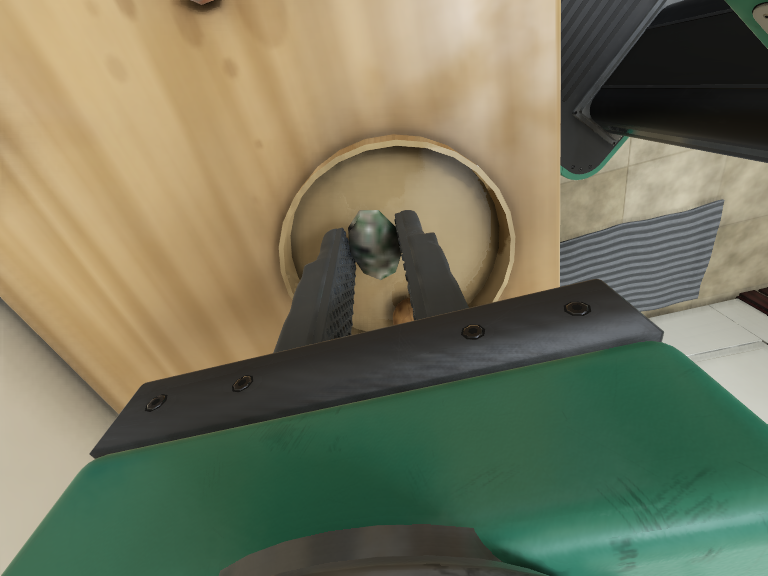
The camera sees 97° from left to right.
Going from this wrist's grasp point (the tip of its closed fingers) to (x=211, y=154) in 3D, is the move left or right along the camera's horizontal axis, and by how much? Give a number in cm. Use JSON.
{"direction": "left", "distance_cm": 10.2}

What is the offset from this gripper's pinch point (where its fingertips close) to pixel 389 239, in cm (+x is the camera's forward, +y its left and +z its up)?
(-1.3, -0.8, -0.1)

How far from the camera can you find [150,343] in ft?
0.927

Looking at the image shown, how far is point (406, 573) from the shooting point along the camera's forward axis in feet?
0.106

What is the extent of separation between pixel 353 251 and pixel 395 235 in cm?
2.3

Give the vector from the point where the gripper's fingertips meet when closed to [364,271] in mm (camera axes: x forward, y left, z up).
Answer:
(-2, 5, -17)

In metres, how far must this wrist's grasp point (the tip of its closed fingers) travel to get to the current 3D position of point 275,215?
0.087

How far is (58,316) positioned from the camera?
266mm

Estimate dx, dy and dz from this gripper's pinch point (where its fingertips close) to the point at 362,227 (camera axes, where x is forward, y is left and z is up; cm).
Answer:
(-1.6, 0.5, 0.4)

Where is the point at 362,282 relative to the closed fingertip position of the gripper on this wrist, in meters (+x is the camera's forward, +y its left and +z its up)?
(0.073, 0.011, -0.022)

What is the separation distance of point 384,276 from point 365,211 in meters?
0.037

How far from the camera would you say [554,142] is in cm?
21.4

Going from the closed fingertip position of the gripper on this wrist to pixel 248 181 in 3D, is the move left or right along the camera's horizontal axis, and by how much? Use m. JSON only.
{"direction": "left", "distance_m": 0.082}

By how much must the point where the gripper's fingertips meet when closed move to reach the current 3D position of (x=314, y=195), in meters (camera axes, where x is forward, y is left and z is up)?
(0.038, 0.040, 0.035)

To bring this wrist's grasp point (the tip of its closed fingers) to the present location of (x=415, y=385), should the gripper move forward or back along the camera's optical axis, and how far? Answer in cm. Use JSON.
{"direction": "back", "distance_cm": 12.3}

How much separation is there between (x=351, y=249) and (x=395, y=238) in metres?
0.024

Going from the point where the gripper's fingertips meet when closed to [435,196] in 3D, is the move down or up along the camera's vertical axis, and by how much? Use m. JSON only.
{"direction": "up", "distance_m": 0.035}

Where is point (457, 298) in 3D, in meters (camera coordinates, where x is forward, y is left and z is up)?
(0.098, -0.021, -0.003)

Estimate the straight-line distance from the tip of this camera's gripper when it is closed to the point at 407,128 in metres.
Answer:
0.077

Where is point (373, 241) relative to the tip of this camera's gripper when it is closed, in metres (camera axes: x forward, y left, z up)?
(-0.014, 0.000, -0.003)
